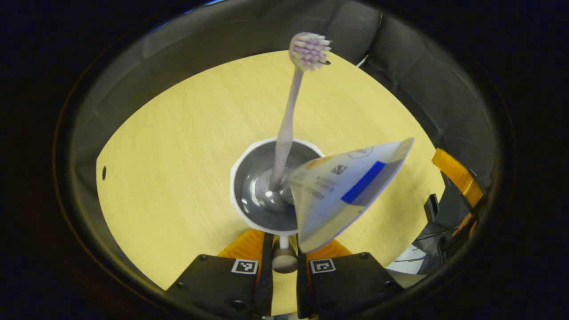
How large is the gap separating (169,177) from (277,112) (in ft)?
0.91

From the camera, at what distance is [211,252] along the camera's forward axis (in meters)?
0.18

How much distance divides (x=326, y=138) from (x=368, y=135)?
4.23 inches

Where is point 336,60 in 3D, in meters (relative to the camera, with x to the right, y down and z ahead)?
(0.204, -0.447, 0.386)

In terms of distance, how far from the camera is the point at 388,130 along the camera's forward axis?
0.28 metres

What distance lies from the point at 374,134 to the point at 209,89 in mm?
447

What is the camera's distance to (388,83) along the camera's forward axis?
344 mm

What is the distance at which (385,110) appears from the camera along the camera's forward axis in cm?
30.8

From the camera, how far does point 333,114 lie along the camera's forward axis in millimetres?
289

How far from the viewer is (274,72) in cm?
33.2

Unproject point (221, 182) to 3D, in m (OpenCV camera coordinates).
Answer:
(-0.110, 0.041, 0.227)

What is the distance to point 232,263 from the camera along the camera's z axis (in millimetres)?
58

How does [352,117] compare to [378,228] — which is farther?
[352,117]

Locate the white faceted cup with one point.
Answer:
(249, 177)

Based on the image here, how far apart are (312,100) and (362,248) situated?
0.38m

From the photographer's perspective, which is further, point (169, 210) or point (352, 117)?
point (352, 117)

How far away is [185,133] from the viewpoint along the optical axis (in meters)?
0.25
